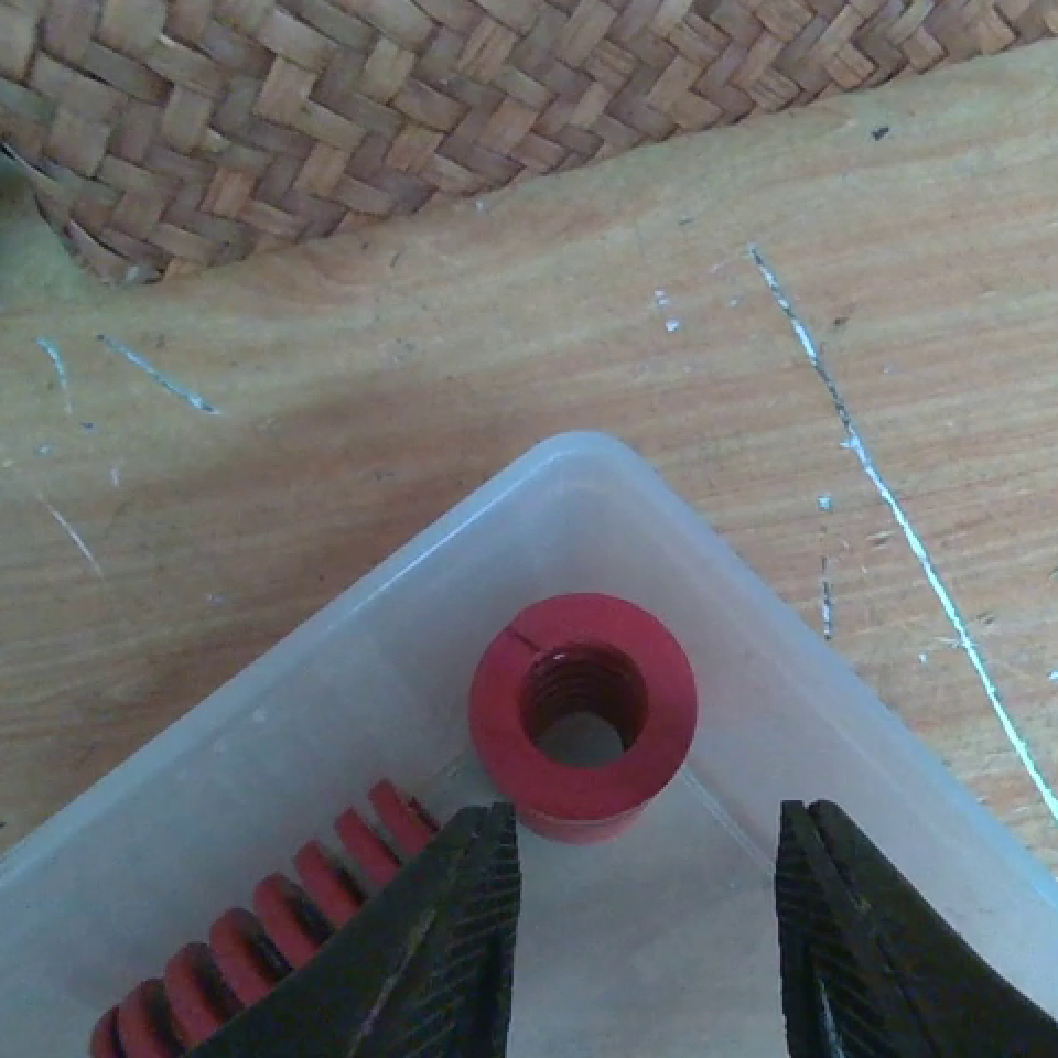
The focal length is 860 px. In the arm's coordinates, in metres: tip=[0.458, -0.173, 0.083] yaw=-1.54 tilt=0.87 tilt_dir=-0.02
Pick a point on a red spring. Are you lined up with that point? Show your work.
Red spring: at (214, 979)
Going straight down, the gripper lands at: (627, 873)
Error right in the picture ≈ -0.061 m
Error up in the picture ≈ -0.016 m
Picture right, in the arm's axes = (cos(yaw), sin(yaw)) = (cos(-1.54), sin(-1.54)) = (0.031, -1.000)
Picture up, in the arm's axes = (-sin(yaw), cos(yaw)) = (1.000, 0.031)
Move = error right · picture right + error up · picture up = -0.061 · (0.031, -1.000) + (-0.016) · (1.000, 0.031) = (-0.018, 0.061) m
Target = tip + move = (0.458, -0.173) + (-0.018, 0.061) = (0.440, -0.112) m
Distance to move = √((-0.018)² + 0.061²) = 0.064 m
Lined up (within 0.02 m)? 0.064 ≥ 0.02, so no
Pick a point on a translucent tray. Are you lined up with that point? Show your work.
Translucent tray: at (646, 957)
Going straight down, the gripper lands at: (627, 873)
Error right in the picture ≈ 0.004 m
Error up in the picture ≈ -0.013 m
Picture right, in the arm's axes = (cos(yaw), sin(yaw)) = (cos(-1.54), sin(-1.54)) = (0.031, -1.000)
Picture up, in the arm's axes = (-sin(yaw), cos(yaw)) = (1.000, 0.031)
Move = error right · picture right + error up · picture up = 0.004 · (0.031, -1.000) + (-0.013) · (1.000, 0.031) = (-0.013, -0.004) m
Target = tip + move = (0.458, -0.173) + (-0.013, -0.004) = (0.445, -0.177) m
Distance to move = √((-0.013)² + (-0.004)²) = 0.014 m
Lined up (within 0.02 m)? 0.014 < 0.02, so yes
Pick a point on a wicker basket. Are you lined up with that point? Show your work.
Wicker basket: at (190, 133)
Going straight down, the gripper lands at: (627, 873)
Error right in the picture ≈ -0.083 m
Error up in the picture ≈ 0.126 m
Picture right, in the arm's axes = (cos(yaw), sin(yaw)) = (cos(-1.54), sin(-1.54)) = (0.031, -1.000)
Picture up, in the arm's axes = (-sin(yaw), cos(yaw)) = (1.000, 0.031)
Move = error right · picture right + error up · picture up = -0.083 · (0.031, -1.000) + 0.126 · (1.000, 0.031) = (0.123, 0.087) m
Target = tip + move = (0.458, -0.173) + (0.123, 0.087) = (0.581, -0.086) m
Distance to move = √(0.123² + 0.087²) = 0.151 m
Lined up (within 0.02 m)? 0.151 ≥ 0.02, so no
